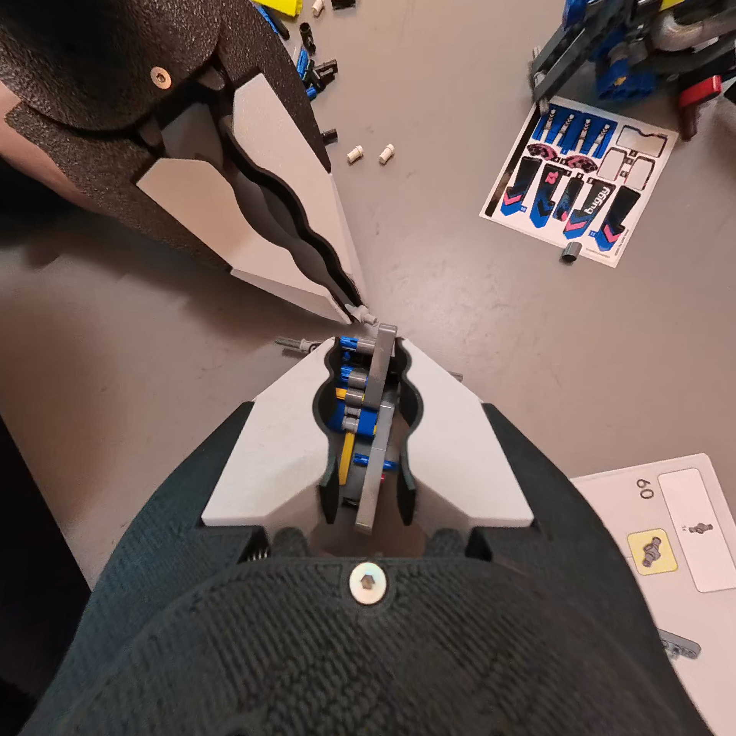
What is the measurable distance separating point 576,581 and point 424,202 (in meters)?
0.191

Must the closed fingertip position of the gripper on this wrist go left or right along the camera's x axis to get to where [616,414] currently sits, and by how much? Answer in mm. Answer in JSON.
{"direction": "right", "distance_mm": 130}

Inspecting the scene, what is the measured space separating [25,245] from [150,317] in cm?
11.5

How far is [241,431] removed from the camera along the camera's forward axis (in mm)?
83

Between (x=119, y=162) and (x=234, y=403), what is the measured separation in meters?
0.124

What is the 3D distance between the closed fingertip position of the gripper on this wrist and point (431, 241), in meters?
0.078

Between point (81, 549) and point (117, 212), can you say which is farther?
point (81, 549)

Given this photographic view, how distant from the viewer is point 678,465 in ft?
0.508

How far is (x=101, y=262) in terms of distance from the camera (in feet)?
0.689

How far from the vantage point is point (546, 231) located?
17.6 centimetres

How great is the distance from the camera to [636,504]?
155 millimetres

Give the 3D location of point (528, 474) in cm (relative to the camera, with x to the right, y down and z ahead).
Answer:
(3.7, 2.5, 7.2)

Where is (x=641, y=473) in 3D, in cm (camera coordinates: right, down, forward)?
(13.8, 5.4, 15.6)

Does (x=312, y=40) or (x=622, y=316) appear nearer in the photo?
(x=622, y=316)

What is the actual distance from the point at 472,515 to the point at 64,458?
256 millimetres

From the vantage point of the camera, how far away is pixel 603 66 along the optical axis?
0.162 metres

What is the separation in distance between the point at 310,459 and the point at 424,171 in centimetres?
18.8

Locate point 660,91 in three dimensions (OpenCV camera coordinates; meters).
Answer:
(0.166, -0.157, 0.175)

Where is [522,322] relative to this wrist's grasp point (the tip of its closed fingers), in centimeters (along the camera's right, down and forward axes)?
(8.6, -1.1, 2.0)

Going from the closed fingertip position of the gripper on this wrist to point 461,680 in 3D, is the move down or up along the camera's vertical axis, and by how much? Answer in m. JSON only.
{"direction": "down", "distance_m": 0.055}

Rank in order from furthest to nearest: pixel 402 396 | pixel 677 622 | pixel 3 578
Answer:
pixel 3 578
pixel 677 622
pixel 402 396

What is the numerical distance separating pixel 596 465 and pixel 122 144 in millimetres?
245

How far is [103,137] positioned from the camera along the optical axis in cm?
10.4

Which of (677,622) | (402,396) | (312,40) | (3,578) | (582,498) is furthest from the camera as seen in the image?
(312,40)

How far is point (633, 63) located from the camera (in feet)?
0.508

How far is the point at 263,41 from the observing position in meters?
0.115

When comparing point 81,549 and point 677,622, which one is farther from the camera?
point 81,549
